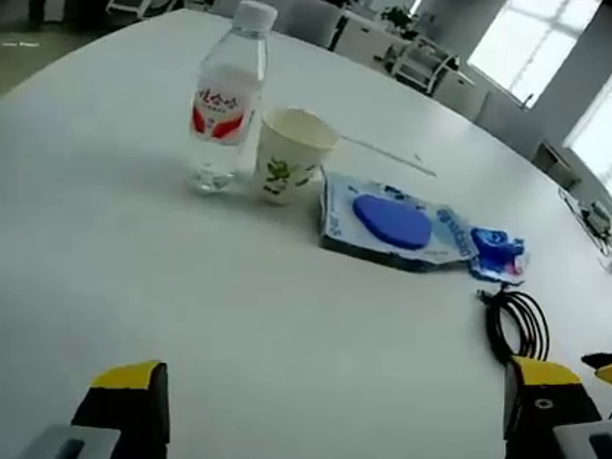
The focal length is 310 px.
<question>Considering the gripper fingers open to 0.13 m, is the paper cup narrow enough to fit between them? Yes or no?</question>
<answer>yes</answer>
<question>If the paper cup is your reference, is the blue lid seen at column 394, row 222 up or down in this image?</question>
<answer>down</answer>
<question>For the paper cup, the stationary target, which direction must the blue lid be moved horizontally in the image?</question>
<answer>left</answer>
